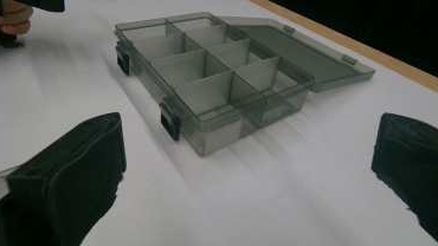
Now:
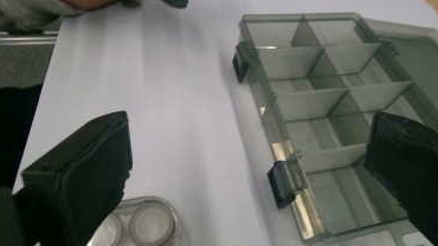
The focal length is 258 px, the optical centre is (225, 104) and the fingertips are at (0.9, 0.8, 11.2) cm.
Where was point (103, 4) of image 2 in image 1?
out of view
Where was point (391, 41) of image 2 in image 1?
[242, 29]
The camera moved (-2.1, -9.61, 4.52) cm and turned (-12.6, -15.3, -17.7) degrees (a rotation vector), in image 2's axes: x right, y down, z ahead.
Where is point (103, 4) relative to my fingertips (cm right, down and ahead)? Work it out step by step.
Match in image 1: out of view, so can't triangulate
Depth by eye ≈ 28.6 cm
Right of the camera ≈ -13.6 cm
Down from the camera ≈ -11.3 cm
Offset = (right, down, depth) - fingertips = (-13.6, -11.3, 28.6) - (0.9, 0.8, 11.2) = (-14.5, -12.1, 17.4) cm
If I closed now, would that point be between the fingertips? no
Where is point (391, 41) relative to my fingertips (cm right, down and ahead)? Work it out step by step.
Match in image 1: (242, 29)
Lens distortion: small
Corrected for the turn = (242, 29) rotated by (12.6, 15.3, 17.7) degrees = (355, -23)
Shift in y = -23 - 41 = -64 px
Pixels from centre = -23 - 104 = -127 px
Depth = (focal length * move down - pixels from centre * move ahead) / shift = (258 * (-9.61) - (-127) * 4.52) / (-64) = (-2479.38 - (-574.04)) / (-64) = -1905.34 / (-64) = 29.8 cm
Right of the camera ≈ 19.4 cm
Down from the camera ≈ -7.4 cm
Offset = (right, down, depth) - fingertips = (19.4, -7.4, 29.8) - (0.9, 0.8, 11.2) = (18.5, -8.2, 18.6) cm
If I closed now, would that point be between the fingertips? no
